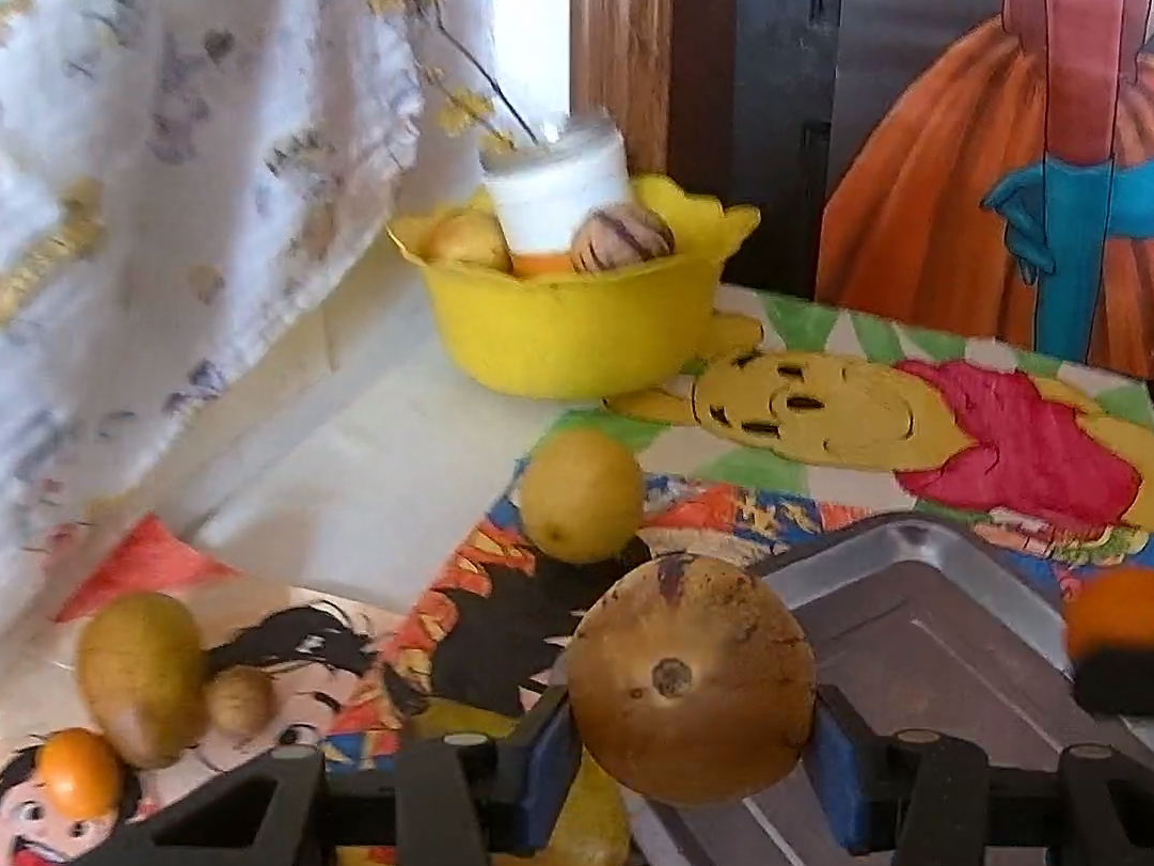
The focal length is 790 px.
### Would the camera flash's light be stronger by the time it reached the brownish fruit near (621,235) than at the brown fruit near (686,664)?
no

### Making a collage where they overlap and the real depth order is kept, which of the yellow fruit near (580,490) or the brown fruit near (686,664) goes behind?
the yellow fruit

